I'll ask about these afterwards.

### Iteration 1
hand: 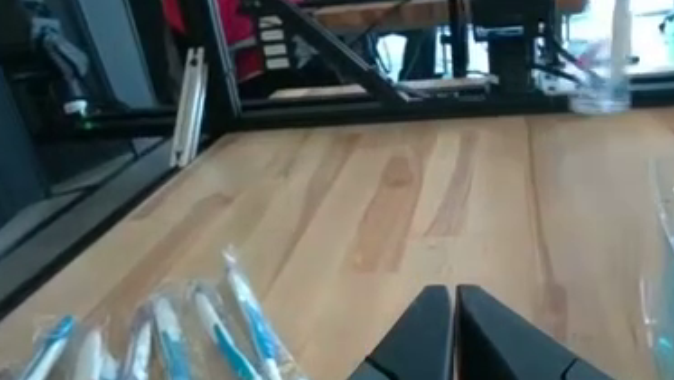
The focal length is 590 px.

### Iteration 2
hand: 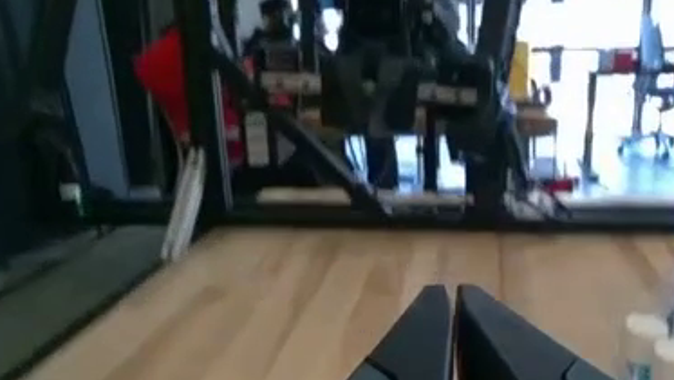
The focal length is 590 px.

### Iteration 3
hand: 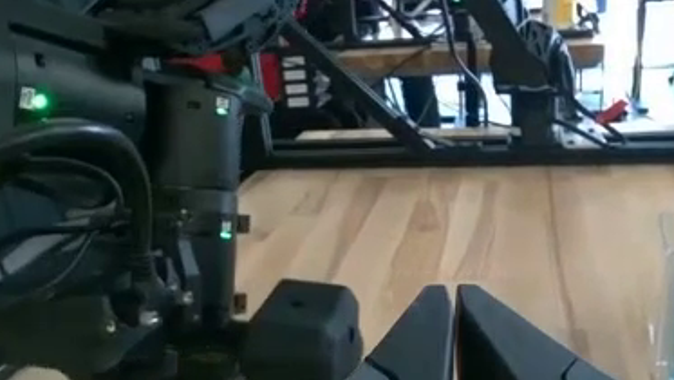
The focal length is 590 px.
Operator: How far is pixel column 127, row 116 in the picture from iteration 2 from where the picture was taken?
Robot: Roughly 146.3 inches.
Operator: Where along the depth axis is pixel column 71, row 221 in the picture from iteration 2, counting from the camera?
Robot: Roughly 34.2 inches.
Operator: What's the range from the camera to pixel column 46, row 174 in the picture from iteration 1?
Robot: Roughly 118.2 inches.
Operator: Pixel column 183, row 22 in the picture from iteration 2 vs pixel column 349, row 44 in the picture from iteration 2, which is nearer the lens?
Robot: Pixel column 349, row 44 in the picture from iteration 2.
